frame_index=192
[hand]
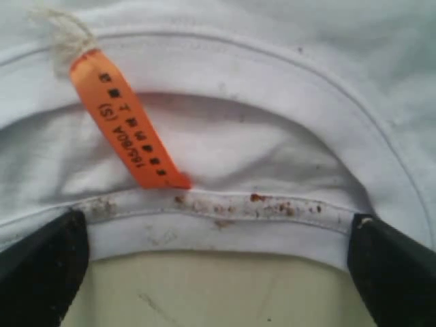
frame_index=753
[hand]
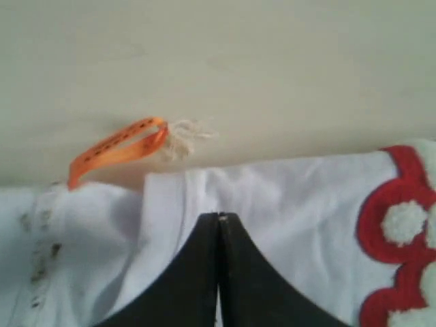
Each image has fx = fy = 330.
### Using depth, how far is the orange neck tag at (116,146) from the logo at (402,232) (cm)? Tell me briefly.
Approximately 16.1 cm.

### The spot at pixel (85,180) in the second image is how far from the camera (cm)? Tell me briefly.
Looks like 17.2 cm.

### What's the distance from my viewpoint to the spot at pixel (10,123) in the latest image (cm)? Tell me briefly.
About 17.1 cm from the camera.

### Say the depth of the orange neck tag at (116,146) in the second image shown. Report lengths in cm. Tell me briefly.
It's 17.5 cm away.

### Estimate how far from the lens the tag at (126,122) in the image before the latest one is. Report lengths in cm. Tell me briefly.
Roughly 9.9 cm from the viewpoint.

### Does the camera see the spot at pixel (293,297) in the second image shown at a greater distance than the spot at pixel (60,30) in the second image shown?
no

